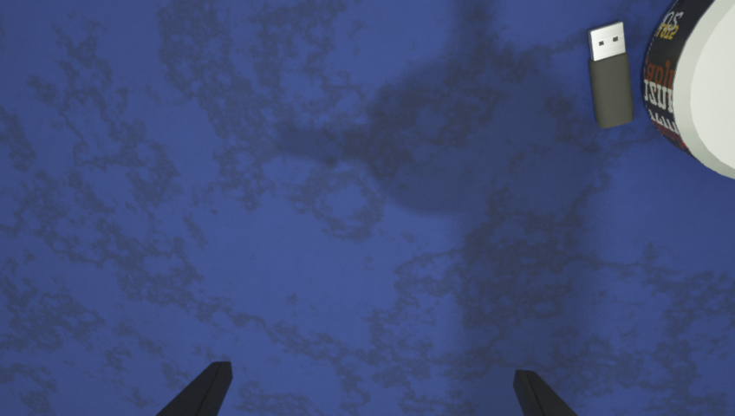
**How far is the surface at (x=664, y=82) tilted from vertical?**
~0 deg

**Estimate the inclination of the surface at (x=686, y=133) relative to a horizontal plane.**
~46 deg

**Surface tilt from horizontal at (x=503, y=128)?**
~0 deg

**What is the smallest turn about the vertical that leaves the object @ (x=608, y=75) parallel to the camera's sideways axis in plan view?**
~72 deg

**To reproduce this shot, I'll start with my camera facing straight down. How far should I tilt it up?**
~26 deg

